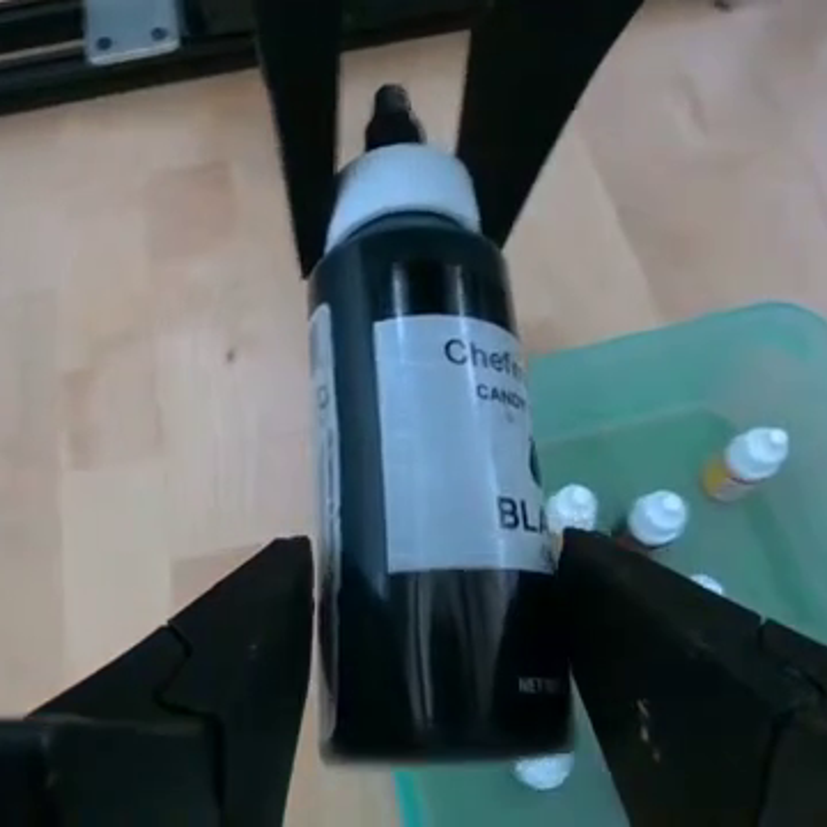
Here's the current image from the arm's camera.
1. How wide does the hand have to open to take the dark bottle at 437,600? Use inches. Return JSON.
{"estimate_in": 1.2}
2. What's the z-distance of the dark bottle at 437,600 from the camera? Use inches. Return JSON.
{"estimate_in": 3.6}
